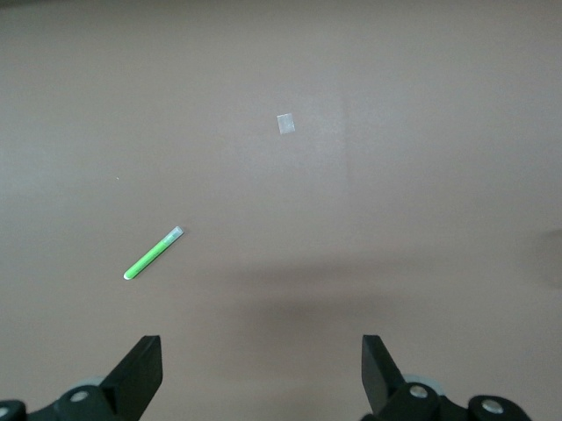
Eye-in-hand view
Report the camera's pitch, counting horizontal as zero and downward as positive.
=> 82°
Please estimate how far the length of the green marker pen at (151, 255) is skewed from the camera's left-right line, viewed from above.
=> 41°
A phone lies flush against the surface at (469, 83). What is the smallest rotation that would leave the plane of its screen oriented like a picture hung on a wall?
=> 90°
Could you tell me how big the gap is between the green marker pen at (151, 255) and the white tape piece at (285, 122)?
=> 23.3 centimetres
